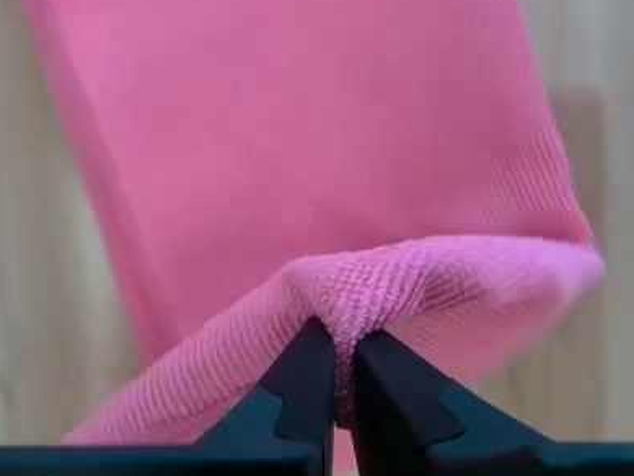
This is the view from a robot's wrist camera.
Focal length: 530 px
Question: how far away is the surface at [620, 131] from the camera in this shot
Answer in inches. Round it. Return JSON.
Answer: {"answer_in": 7}

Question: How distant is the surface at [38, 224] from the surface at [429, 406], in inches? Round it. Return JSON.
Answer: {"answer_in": 6}

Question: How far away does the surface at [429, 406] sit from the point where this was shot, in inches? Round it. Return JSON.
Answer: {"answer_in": 3}

